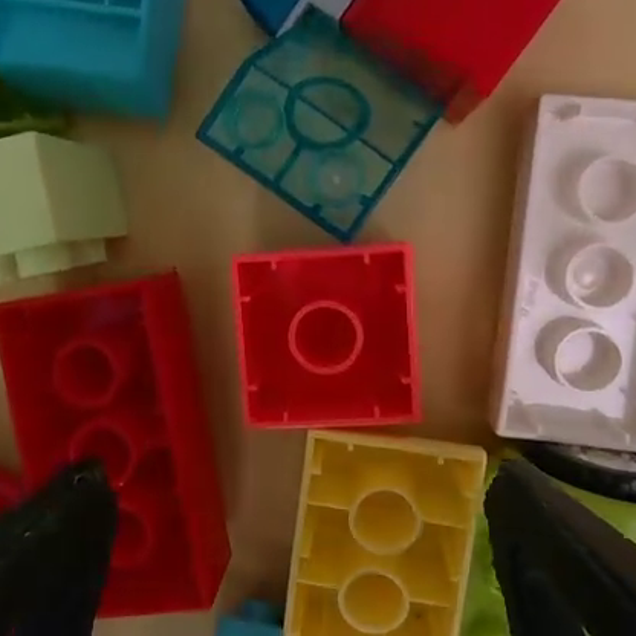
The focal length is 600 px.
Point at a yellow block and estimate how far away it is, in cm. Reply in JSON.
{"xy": [389, 506], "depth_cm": 11.3}
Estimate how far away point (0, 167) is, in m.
0.103
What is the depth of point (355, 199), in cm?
10.9
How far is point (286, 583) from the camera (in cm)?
13.6
